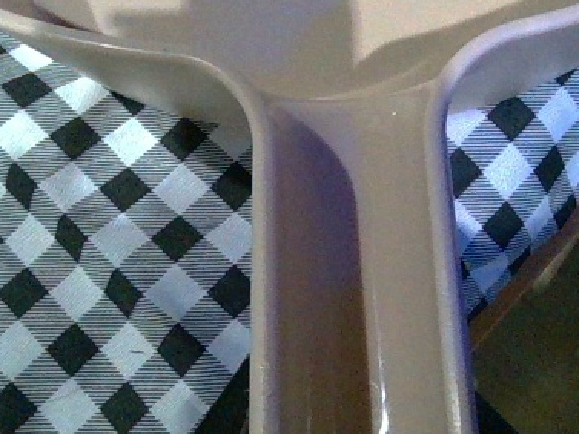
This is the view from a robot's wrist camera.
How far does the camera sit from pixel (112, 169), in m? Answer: Its depth is about 0.163 metres.
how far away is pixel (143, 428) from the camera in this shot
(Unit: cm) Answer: Close to 14.5 centimetres.
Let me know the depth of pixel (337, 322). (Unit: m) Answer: Estimated at 0.091 metres.
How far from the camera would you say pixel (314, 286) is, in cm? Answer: Approximately 9.2 centimetres.
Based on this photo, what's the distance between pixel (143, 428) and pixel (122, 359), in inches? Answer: The distance is about 0.7 inches.
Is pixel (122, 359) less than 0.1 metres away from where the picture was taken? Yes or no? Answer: no
